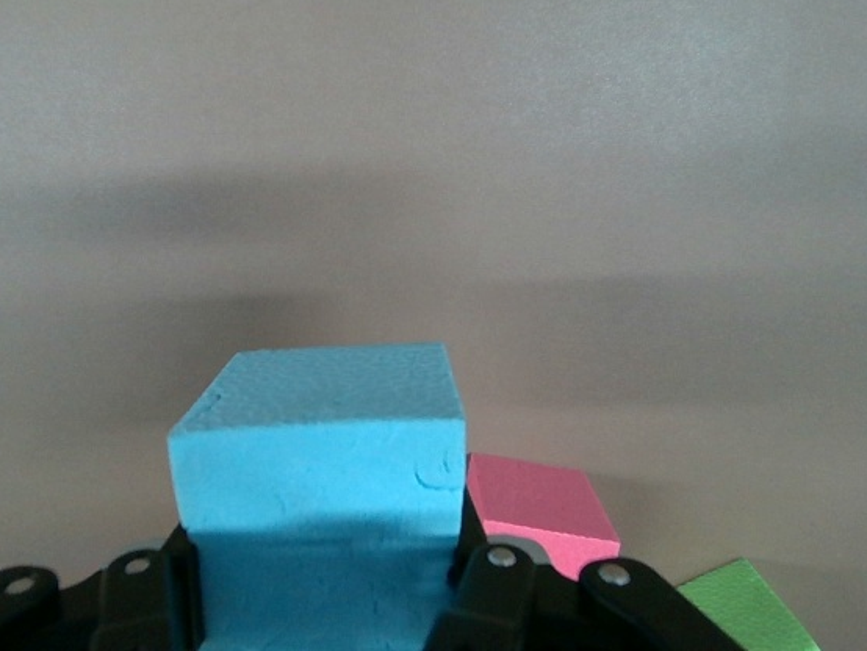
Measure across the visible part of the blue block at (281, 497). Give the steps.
Real size ≈ 5.4 cm
Opposite edges: (177, 497), (460, 497)
Size in the image = 460 − 177 = 283 px
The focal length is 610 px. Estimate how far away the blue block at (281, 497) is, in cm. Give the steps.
Distance = focal length × real size / size in the image = 610 × 5.4 / 283 = 11.6 cm
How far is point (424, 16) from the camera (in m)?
0.269
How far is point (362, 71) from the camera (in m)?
0.276
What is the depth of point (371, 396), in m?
0.125
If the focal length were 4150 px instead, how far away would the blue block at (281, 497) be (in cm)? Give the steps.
Distance = focal length × real size / size in the image = 4150 × 5.4 / 283 = 79.2 cm
